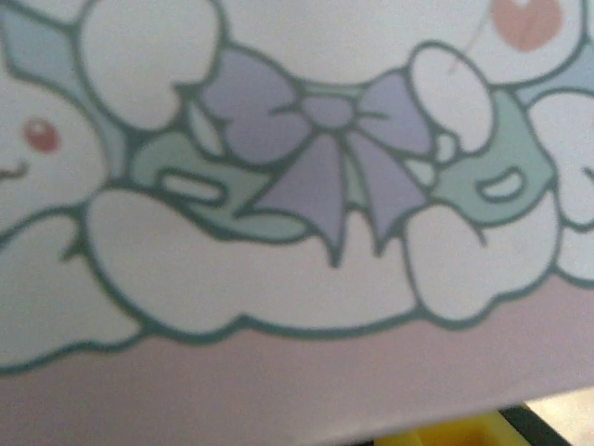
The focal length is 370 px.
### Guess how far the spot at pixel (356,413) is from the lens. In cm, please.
4.5 centimeters, roughly.

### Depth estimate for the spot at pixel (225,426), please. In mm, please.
Somewhere near 44 millimeters.

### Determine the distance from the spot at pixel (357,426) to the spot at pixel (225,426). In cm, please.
Approximately 1.6 centimeters.

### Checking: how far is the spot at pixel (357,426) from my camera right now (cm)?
The camera is 4.5 centimeters from the spot at pixel (357,426).

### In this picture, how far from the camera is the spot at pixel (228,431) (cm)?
The depth is 4.4 centimeters.

